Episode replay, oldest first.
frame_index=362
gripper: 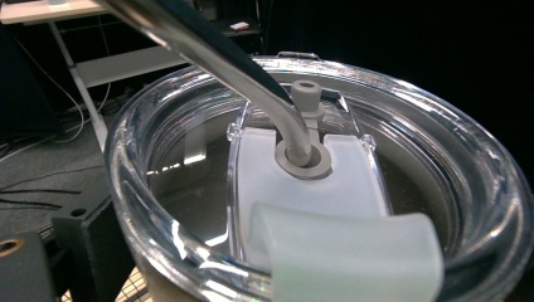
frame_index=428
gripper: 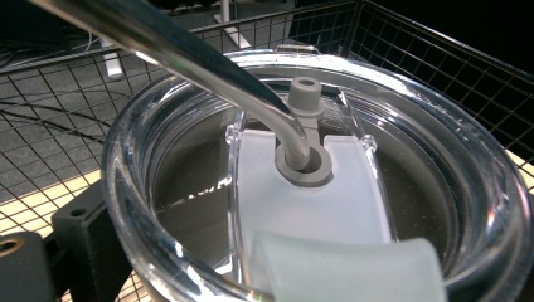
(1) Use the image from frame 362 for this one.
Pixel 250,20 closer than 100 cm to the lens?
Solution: No
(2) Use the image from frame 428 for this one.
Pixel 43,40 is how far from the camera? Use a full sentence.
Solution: The depth of pixel 43,40 is 139 cm.
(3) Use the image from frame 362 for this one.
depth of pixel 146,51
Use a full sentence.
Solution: The camera sees pixel 146,51 at a depth of 176 cm.
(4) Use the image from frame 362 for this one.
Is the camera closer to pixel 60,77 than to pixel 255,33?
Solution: Yes
